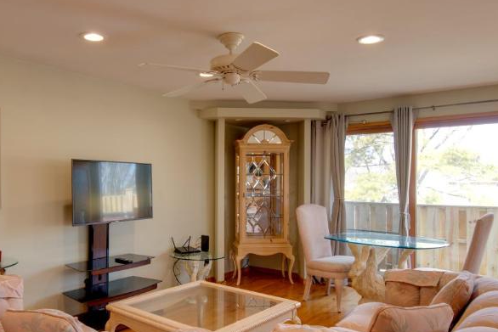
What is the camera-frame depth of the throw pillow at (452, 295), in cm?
219.7
